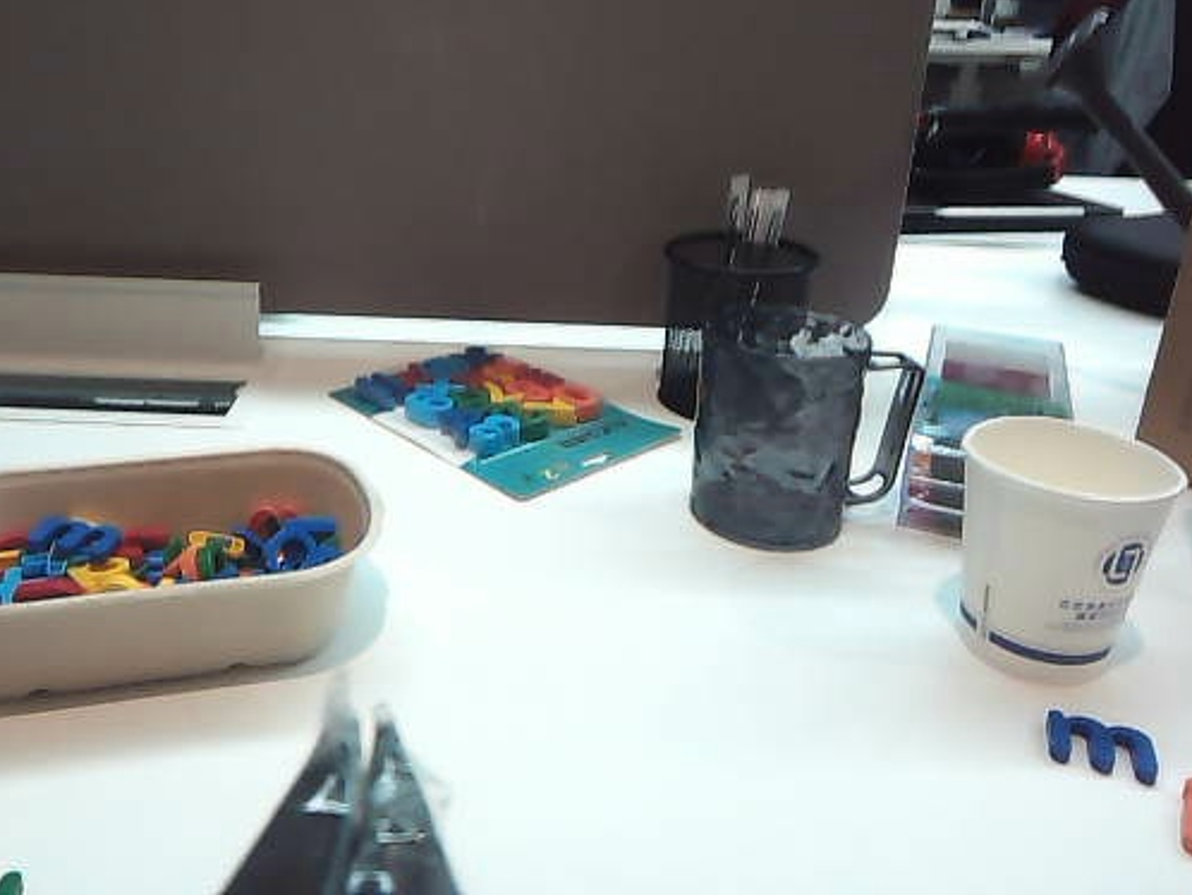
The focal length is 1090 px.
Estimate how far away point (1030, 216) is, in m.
1.121
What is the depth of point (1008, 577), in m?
0.413
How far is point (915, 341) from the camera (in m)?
0.805
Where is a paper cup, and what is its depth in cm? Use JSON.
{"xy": [1061, 549], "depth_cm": 39.7}
